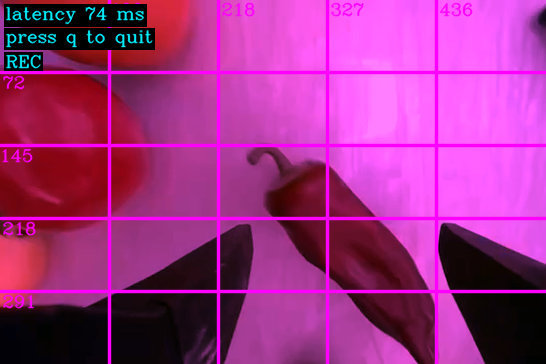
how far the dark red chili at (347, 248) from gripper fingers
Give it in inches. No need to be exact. The gap is 2 inches.
